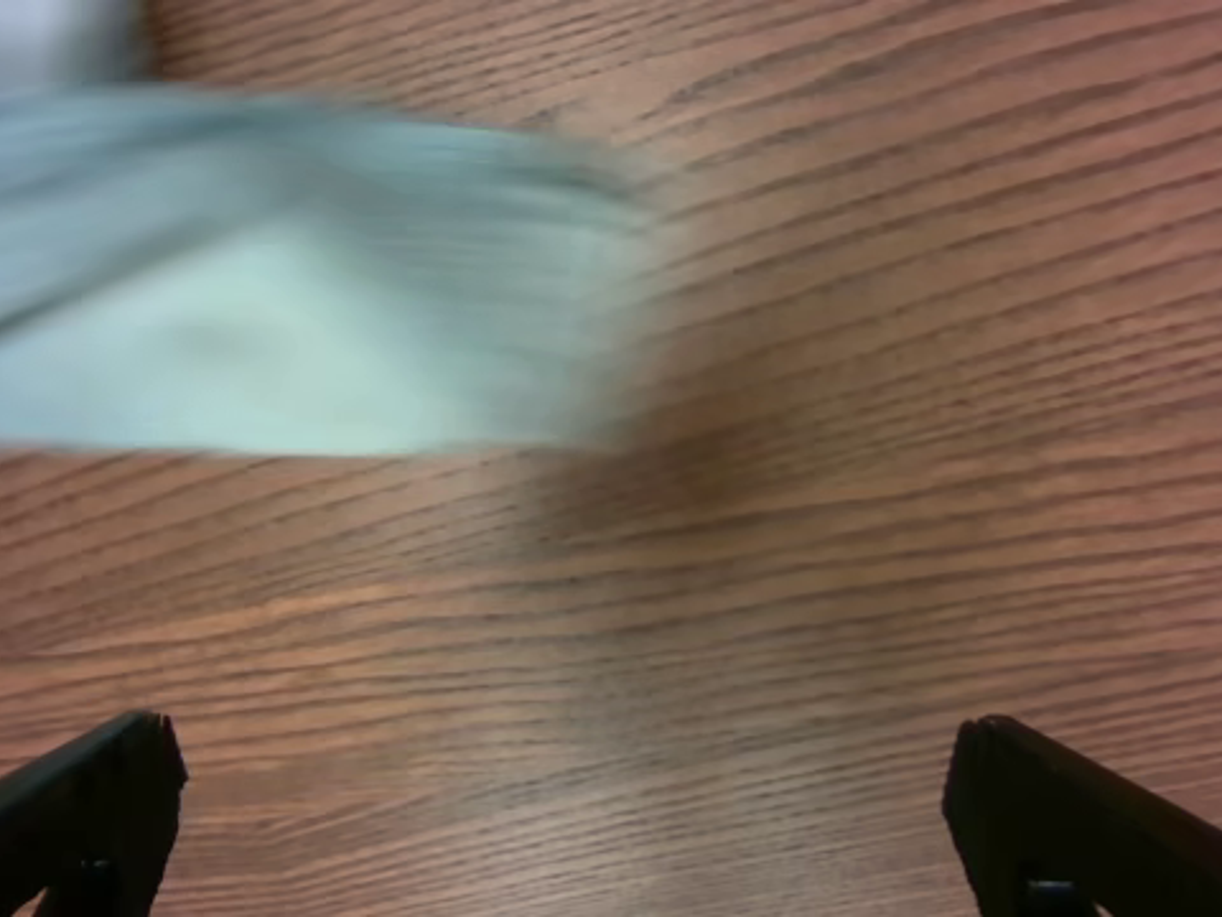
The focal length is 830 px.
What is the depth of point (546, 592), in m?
0.251
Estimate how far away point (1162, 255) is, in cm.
21.9
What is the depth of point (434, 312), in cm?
23.9
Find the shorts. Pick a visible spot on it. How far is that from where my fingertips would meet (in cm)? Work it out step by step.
Where the fingertips would meet: pixel (561, 758), depth ≈ 9.5 cm
Shorts: pixel (192, 291), depth ≈ 24.3 cm
Ahead = object depth - fingertip depth = 24.3 - 9.5 = 14.8 cm
Right of the fingertips ≈ -10.9 cm
Down from the fingertips ≈ -8.3 cm
Distance = √(ahead² + right² + down²) = √(14.8² + (-10.9)² + (-8.3)²) = 20.2 cm
